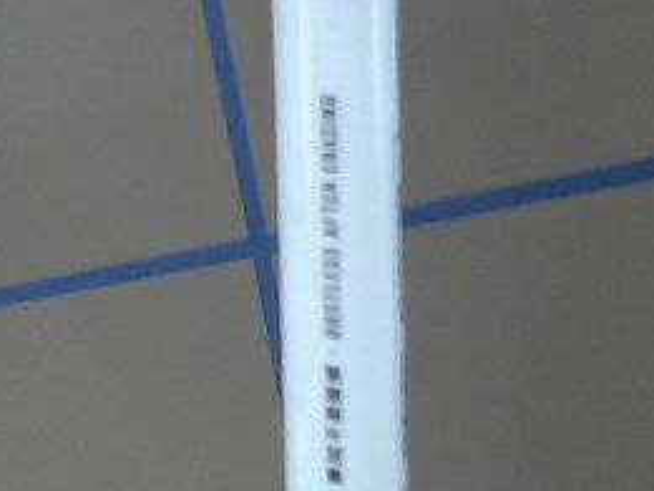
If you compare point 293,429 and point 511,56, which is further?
point 511,56

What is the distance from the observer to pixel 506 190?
18.73 inches

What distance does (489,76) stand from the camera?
477 millimetres

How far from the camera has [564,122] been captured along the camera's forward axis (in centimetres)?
47.1

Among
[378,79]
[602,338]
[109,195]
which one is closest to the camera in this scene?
[378,79]

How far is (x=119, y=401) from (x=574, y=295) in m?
0.200

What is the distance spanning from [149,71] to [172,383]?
0.442 ft

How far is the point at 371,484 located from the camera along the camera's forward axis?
135 mm

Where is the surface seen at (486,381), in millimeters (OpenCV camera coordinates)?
(65, 55, 476)

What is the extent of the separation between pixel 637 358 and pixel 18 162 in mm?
277

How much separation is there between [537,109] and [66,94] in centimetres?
20.1

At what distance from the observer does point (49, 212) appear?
51.5 cm

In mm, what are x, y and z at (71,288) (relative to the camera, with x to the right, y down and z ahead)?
(-113, 19, 514)

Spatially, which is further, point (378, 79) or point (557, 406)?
point (557, 406)

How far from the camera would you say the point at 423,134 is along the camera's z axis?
0.482 metres

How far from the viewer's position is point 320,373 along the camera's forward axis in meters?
0.136

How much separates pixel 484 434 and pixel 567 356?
0.150ft

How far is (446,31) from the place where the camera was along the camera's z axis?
480 millimetres

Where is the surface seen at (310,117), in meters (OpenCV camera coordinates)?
(-0.002, -0.015, 0.137)

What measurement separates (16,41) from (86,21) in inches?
1.35

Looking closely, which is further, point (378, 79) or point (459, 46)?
point (459, 46)

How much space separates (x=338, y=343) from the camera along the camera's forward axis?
13.5cm

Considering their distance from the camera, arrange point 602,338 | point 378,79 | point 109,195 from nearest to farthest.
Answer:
point 378,79, point 602,338, point 109,195
